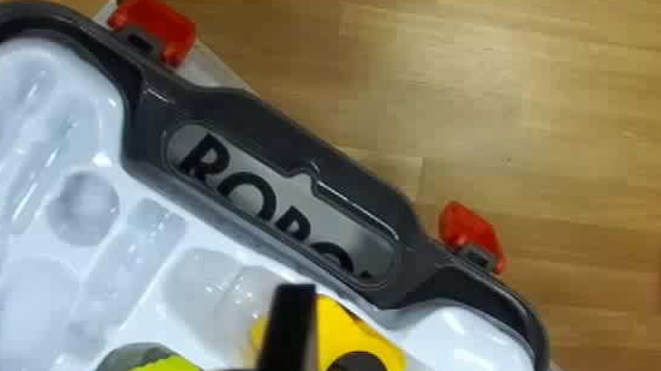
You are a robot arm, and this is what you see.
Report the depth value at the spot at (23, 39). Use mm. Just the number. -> 347
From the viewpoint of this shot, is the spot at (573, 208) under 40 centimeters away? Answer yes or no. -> No.
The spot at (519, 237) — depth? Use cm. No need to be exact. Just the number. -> 54
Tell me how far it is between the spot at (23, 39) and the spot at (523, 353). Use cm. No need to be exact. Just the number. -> 24
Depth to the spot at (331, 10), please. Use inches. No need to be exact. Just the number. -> 20
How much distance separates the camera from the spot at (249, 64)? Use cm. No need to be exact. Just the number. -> 51
